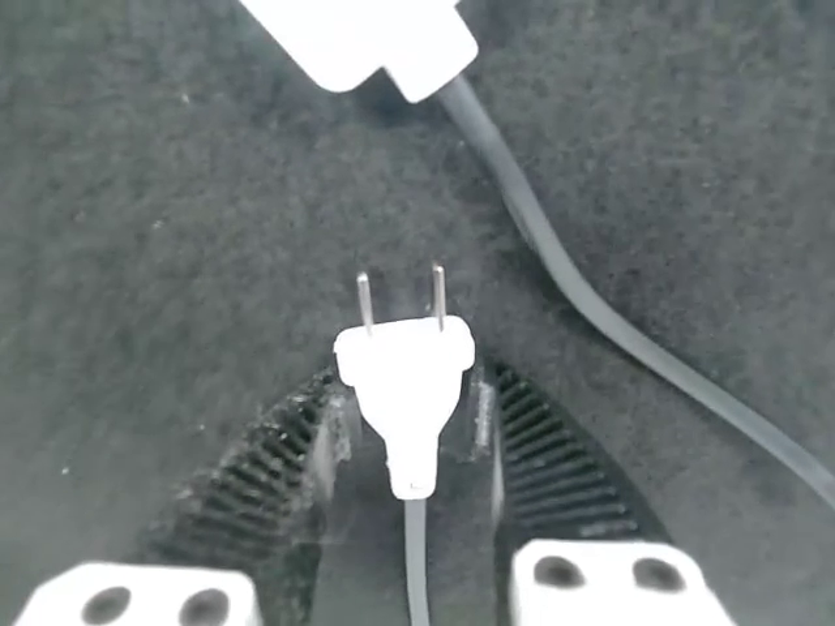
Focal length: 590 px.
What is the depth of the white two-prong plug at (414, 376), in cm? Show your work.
Actual size ≈ 2.3 cm
Edge pixels: (358, 401), (474, 350)
Size in pixels = √((474 − 358)² + (401 − 350)²) = 127 px
Depth = focal length × actual size ÷ size in pixels = 590 × 2.3 ÷ 127 = 10.7 cm
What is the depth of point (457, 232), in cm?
10.4
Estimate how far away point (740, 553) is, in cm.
15.3
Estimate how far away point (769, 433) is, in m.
0.135
